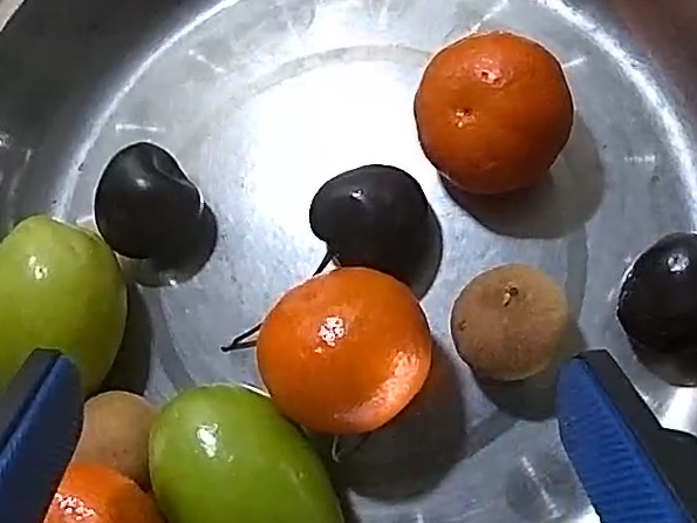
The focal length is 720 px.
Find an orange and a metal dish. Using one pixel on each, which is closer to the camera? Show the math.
Orange: at (341, 348), depth ≈ 13.6 cm
Metal dish: at (257, 9), depth ≈ 20.6 cm
Depths: 13.6 < 20.6
Answer: orange
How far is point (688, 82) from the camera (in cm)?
16.2
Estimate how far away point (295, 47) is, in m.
0.200
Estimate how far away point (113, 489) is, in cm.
13.0
